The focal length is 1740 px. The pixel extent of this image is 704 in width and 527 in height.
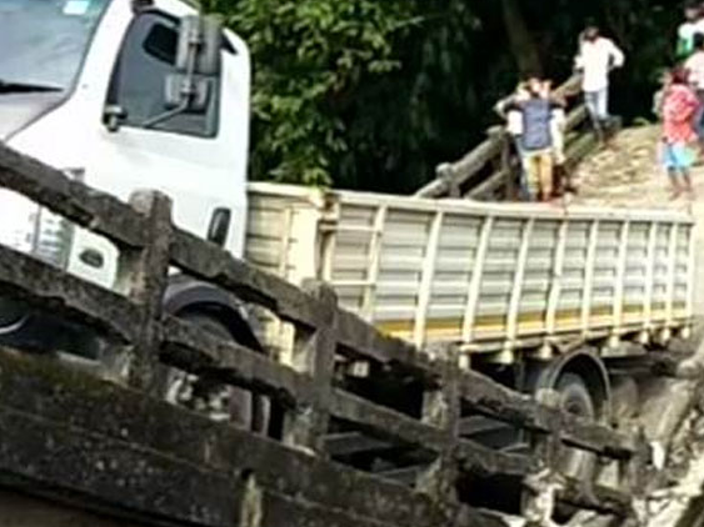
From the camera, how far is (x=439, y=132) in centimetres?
2124

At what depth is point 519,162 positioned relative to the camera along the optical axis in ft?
55.5

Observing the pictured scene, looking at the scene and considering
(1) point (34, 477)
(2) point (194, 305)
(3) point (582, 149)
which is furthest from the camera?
(3) point (582, 149)

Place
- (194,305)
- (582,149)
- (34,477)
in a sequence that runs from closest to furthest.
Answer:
(34,477)
(194,305)
(582,149)

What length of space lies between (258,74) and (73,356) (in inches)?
538

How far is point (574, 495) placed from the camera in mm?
9147

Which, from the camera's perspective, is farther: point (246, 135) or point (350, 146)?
point (350, 146)

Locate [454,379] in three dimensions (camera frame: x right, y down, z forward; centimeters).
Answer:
(48, 54, 812)

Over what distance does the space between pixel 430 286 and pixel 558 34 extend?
13453mm

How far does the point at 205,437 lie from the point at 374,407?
1.27 meters

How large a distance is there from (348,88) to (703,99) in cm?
407

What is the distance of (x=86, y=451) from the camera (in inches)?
228

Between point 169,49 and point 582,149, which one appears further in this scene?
point 582,149

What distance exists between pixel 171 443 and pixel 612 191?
40.7 ft

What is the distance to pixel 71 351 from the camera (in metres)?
6.53

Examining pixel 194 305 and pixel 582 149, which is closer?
pixel 194 305

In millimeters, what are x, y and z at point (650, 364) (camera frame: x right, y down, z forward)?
(2171, 731, 12561)

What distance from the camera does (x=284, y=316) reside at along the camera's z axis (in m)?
6.91

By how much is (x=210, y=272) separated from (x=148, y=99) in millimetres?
1264

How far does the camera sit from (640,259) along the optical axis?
1210cm

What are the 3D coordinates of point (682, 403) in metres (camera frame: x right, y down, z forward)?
(2.08, 0.89, 10.87)

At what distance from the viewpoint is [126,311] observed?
6041 millimetres

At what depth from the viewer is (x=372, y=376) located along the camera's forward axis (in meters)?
8.80
